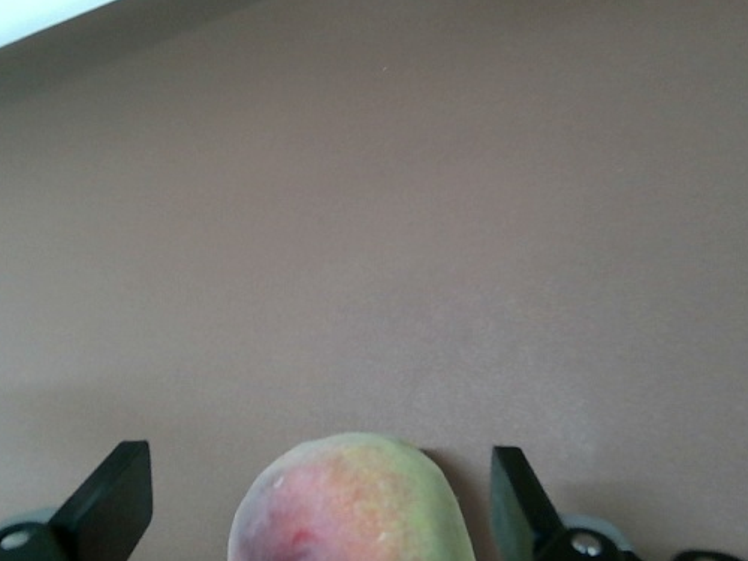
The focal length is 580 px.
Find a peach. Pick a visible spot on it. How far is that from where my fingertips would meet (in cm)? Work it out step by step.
Where the fingertips would meet: pixel (326, 458), depth ~ 16.4 cm
Peach: pixel (352, 521), depth ~ 15.4 cm
Forward = object depth - fingertip depth = 15.4 - 16.4 = -1.0 cm
Right of the fingertips ~ 0.8 cm
Down from the fingertips ~ 1.3 cm
Total distance = sqrt(forward**2 + right**2 + down**2) = sqrt((-1.0)**2 + 0.8**2 + 1.3**2) = 1.8 cm
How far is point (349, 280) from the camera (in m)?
0.256
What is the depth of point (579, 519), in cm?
18.2
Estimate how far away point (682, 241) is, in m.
0.206
